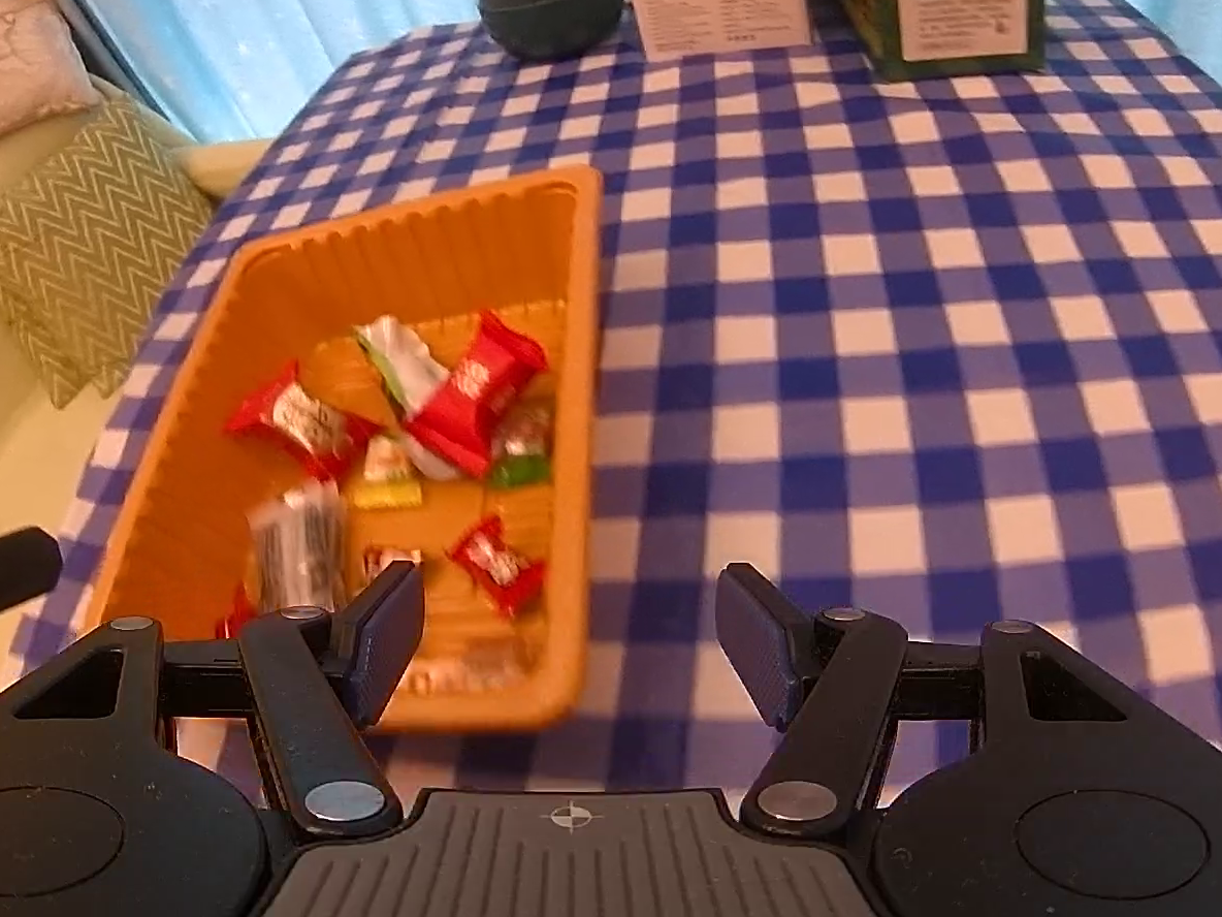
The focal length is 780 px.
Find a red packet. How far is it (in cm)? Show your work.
Location: (500, 361)
Endpoints: (440, 455), (522, 333)
Span in pixels = sqrt((522 - 440)**2 + (455 - 333)**2) = 147 px
True span ~ 6.4 cm
Distance from the camera = focal length * true span / span in pixels = 780 * 6.4 / 147 = 34.0 cm
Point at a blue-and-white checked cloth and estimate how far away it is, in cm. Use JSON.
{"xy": [953, 356], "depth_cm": 31.6}
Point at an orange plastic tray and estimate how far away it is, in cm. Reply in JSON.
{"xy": [517, 245], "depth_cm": 39.3}
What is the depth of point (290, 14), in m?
1.064
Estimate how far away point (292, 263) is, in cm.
41.3
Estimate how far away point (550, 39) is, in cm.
59.9
